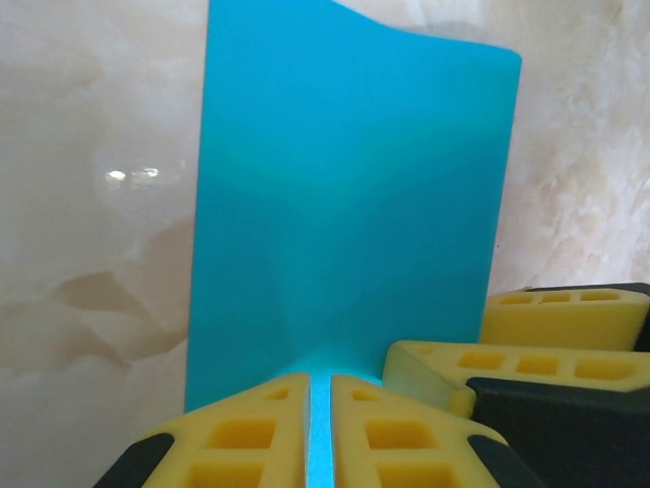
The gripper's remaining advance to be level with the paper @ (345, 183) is 3.1 cm.
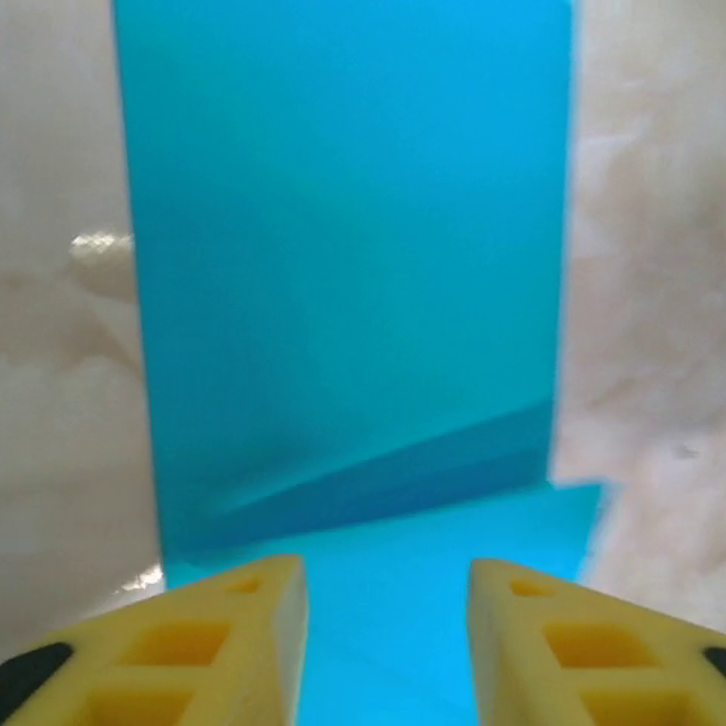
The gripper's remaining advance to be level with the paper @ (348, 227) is 3.7 cm.
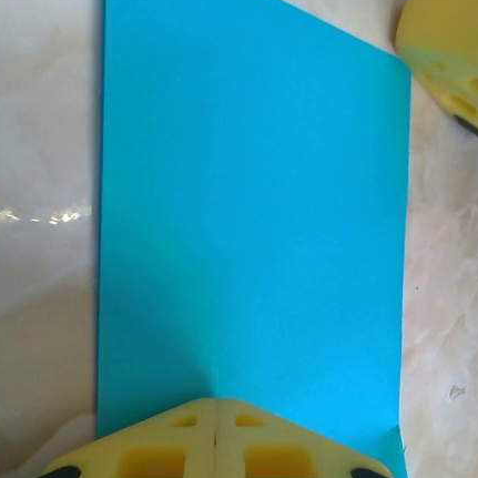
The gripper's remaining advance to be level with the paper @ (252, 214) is 2.0 cm.
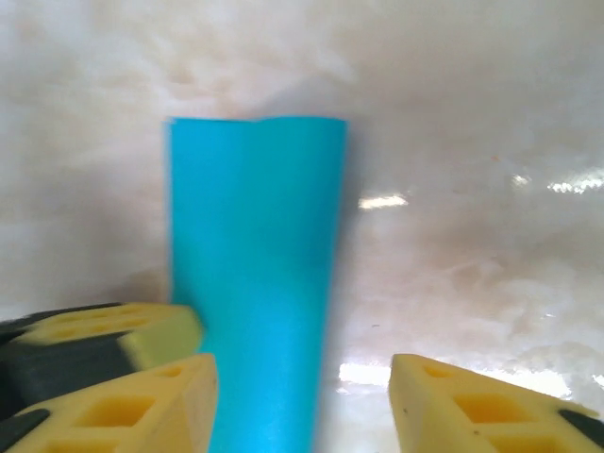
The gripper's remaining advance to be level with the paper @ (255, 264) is 6.1 cm.
